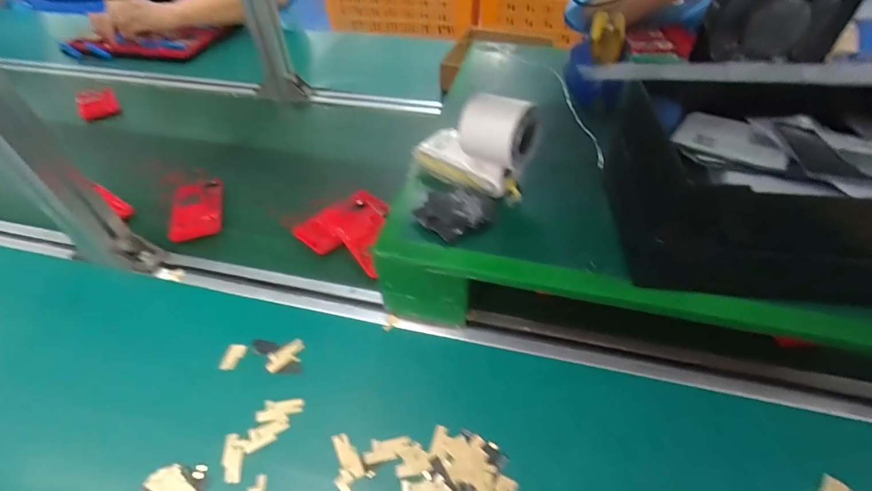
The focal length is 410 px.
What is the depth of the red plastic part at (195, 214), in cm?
56.7
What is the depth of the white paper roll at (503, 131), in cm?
37.9
